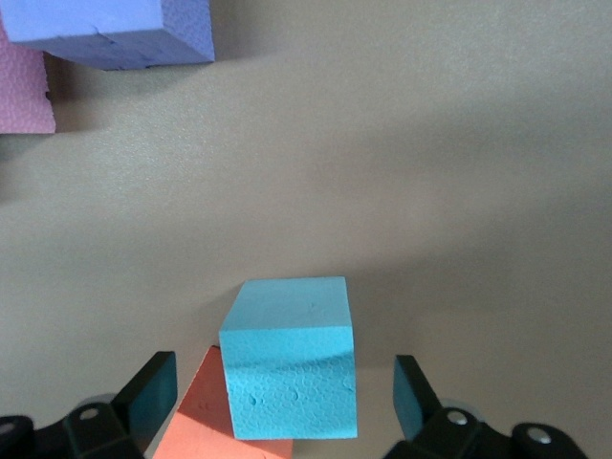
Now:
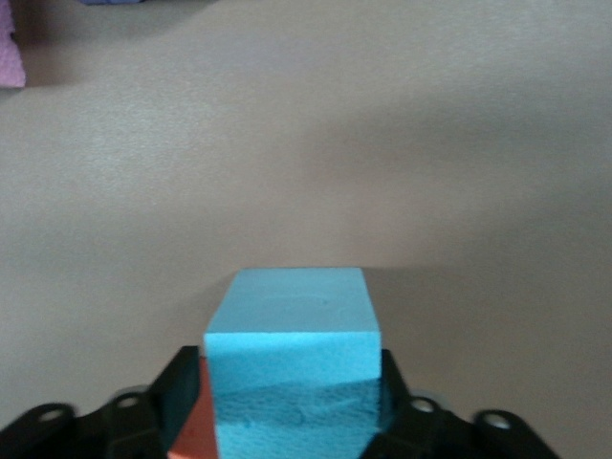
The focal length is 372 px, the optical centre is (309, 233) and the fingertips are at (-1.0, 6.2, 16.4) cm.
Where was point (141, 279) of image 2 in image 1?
[145, 286]
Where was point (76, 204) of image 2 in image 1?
[93, 224]
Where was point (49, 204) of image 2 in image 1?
[71, 224]
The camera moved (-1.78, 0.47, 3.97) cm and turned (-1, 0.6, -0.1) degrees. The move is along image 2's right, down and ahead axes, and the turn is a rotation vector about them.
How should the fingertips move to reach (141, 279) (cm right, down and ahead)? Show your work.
Match in image 1: (145, 286)
Lens distortion: small
Without the rotation = (145, 286) rotated by (1, -0.6, 0.1) degrees = (141, 279)
Shift in x = 141 − 141 = 0 px, too small to triangulate
Depth ≈ 18.6 cm
Right of the camera = (x − centre x) × depth / focal length = (141 − 309) × 18.6 / 372 = -8.4 cm
Down from the camera = (y − centre y) × depth / focal length = (279 − 233) × 18.6 / 372 = 2.3 cm
From the fingertips = (right, down, depth) − fingertips = (-8.4, 2.3, 18.6) − (-1.0, 6.2, 16.4) = (-7.4, -3.9, 2.2) cm
Would the fingertips close on that exact spot? no
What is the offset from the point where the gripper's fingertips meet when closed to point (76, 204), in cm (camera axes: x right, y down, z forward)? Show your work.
Match in image 1: (93, 224)
Lens distortion: small, but the parallax is too slight for a reliable depth
Depth ≈ 17.7 cm
Right of the camera = (x − centre x) × depth / focal length = (76 − 309) × 17.7 / 372 = -11.1 cm
Down from the camera = (y − centre y) × depth / focal length = (204 − 233) × 17.7 / 372 = -1.4 cm
From the fingertips = (right, down, depth) − fingertips = (-11.1, -1.4, 17.7) − (-1.0, 6.2, 16.4) = (-10.1, -7.6, 1.3) cm
Would the fingertips close on that exact spot? no
